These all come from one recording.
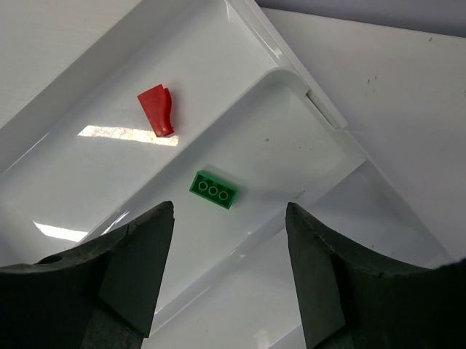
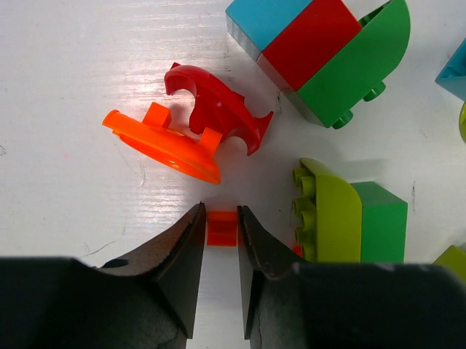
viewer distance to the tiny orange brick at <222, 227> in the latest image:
6 inches
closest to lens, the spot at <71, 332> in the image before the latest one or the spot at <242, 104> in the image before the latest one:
the spot at <71, 332> in the image before the latest one
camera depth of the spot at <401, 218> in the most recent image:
5 inches
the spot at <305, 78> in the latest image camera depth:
4 inches
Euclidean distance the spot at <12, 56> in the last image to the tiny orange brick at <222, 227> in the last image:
5 inches
